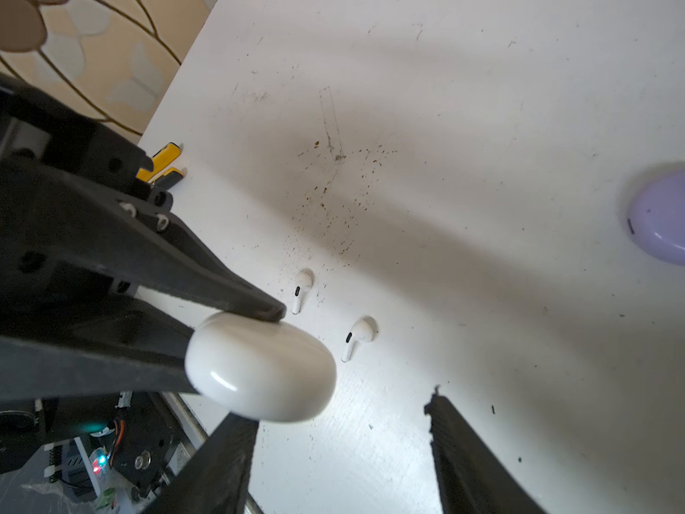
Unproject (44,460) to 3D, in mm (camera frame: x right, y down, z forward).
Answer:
(-317, 201, 313)

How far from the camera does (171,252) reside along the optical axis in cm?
9.4

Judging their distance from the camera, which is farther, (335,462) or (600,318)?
(335,462)

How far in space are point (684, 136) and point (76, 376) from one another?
0.31m

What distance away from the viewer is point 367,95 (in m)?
0.27

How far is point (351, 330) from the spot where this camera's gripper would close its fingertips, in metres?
0.12

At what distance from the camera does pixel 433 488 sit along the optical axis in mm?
183

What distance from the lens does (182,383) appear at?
9.7 centimetres

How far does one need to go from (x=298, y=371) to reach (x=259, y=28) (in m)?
0.43

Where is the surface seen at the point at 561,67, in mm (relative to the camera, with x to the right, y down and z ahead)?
(159, -129, 205)

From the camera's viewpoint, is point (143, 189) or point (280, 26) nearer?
point (143, 189)

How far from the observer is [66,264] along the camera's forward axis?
10.2cm

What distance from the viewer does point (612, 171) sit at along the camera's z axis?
17.9cm

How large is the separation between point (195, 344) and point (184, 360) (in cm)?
1.9

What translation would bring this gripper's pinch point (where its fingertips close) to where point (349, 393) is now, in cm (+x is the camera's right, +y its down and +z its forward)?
(0.6, 4.7, 12.1)

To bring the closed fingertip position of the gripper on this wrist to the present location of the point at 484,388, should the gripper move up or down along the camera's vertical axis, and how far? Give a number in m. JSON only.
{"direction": "down", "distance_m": 0.029}

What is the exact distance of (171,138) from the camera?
395 millimetres

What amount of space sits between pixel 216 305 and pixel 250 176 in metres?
0.24

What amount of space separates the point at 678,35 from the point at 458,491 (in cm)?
28.5

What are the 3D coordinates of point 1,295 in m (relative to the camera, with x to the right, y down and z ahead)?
(-0.100, 0.010, 0.086)

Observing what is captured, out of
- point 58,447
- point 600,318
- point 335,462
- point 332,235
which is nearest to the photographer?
point 600,318

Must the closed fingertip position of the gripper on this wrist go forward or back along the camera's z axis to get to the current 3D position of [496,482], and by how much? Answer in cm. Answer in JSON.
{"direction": "back", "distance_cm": 3.3}

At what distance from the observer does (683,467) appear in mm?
142

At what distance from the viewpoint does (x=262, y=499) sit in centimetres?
22.7

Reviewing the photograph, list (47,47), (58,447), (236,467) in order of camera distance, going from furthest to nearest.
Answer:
(47,47), (58,447), (236,467)

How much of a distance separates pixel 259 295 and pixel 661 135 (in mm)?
248

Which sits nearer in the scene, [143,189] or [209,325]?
[209,325]
